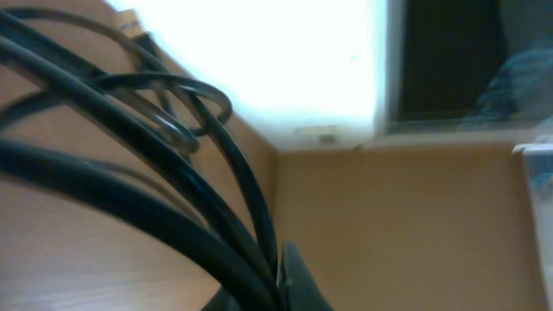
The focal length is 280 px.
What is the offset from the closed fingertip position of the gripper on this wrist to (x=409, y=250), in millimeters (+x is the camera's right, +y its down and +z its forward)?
(341, 211, 626)

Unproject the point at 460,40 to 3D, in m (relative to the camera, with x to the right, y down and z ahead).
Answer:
(0.355, -0.227, 0.541)

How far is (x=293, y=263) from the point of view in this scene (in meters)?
0.076

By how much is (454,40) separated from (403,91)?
0.156 metres

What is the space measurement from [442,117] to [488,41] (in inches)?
9.73

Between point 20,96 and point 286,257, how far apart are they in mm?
341

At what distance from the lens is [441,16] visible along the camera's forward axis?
0.489 m

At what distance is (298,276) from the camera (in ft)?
0.225

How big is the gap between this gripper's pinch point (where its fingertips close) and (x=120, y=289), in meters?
0.398

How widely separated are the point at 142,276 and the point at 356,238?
1.763 feet

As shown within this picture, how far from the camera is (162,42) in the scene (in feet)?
1.507

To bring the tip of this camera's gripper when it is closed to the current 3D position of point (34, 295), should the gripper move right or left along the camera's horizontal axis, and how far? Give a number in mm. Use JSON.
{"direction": "left", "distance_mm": 261}

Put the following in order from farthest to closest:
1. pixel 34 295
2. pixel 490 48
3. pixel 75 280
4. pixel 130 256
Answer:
pixel 490 48
pixel 130 256
pixel 75 280
pixel 34 295

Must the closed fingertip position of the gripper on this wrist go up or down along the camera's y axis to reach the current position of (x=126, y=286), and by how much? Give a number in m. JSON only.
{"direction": "down", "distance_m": 0.152}

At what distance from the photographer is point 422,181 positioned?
0.753m

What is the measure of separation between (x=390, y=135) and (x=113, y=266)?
67.2cm

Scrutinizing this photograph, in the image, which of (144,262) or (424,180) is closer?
(144,262)

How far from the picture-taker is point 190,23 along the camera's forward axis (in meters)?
0.446

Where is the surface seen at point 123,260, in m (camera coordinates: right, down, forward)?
(-0.219, 0.148, 0.396)

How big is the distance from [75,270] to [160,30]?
36.2cm

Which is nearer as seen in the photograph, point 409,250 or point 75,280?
point 75,280

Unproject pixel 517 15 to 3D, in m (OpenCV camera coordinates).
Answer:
(0.434, -0.256, 0.504)

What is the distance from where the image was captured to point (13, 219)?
28.4 cm

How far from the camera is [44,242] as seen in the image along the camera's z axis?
308 mm

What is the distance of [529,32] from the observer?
54.0 cm

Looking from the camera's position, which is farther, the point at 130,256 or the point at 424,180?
the point at 424,180

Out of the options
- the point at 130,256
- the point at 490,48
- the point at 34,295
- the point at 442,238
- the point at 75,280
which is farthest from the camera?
the point at 442,238
